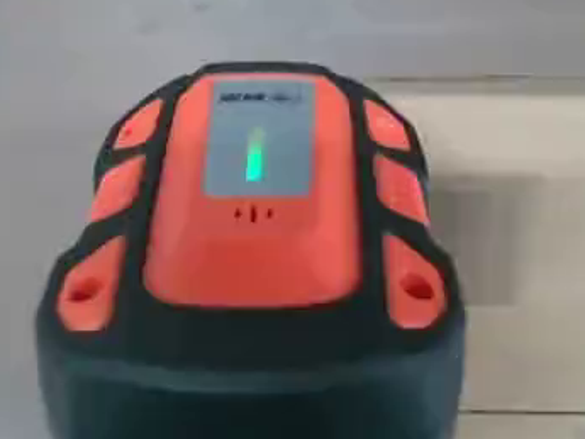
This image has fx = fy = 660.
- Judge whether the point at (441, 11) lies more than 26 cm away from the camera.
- yes
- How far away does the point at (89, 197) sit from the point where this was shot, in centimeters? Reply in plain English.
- From the viewpoint of this photo, the point at (89, 197) is 45.5 cm away.
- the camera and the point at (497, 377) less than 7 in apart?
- no
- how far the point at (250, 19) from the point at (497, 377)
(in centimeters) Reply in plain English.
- The segment joining the point at (250, 19) and the point at (497, 377) has a length of 29.1 cm.
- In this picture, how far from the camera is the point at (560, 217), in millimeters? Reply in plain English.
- The camera is separated from the point at (560, 217) by 205 mm.
